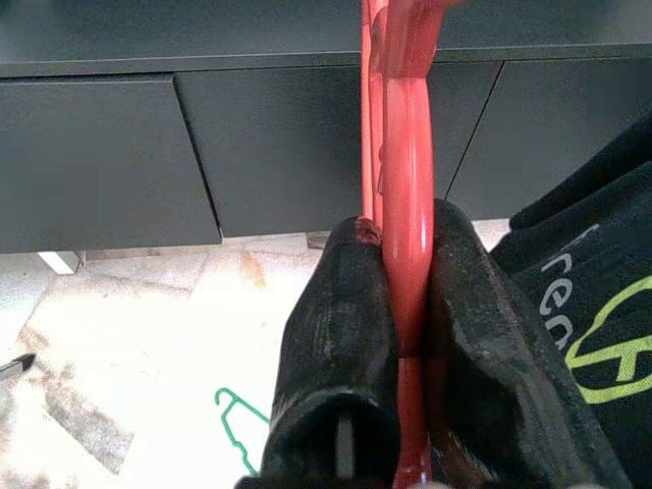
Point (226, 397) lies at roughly 0.782 m from the camera.
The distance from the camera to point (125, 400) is 0.775 m.
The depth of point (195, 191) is 0.576 m.
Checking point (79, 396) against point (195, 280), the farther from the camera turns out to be point (195, 280).
